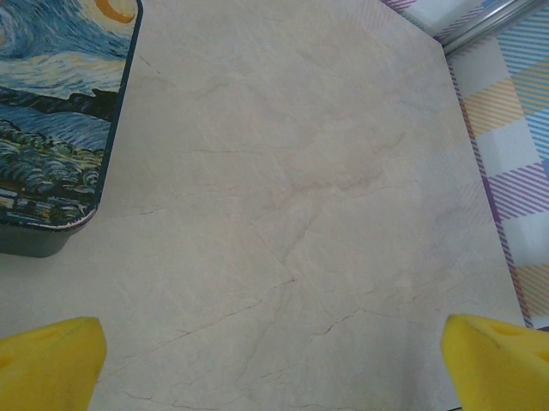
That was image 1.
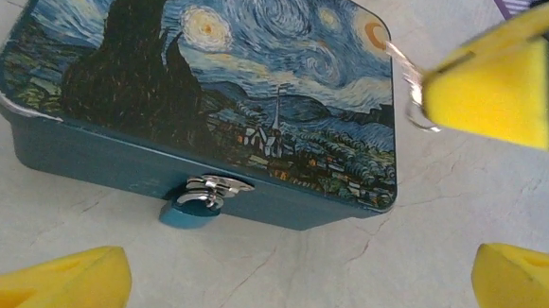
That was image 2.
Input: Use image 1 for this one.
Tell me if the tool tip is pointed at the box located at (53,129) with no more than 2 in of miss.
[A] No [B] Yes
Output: [A] No
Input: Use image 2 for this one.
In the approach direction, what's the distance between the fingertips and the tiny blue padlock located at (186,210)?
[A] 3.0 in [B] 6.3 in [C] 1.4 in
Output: [A] 3.0 in
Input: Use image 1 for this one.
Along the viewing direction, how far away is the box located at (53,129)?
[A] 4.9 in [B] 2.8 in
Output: [A] 4.9 in
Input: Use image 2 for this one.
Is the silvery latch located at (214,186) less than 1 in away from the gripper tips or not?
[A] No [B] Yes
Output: [A] No
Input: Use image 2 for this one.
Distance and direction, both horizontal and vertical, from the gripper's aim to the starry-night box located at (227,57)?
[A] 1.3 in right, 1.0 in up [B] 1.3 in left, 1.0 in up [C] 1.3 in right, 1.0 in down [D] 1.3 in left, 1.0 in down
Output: [B] 1.3 in left, 1.0 in up
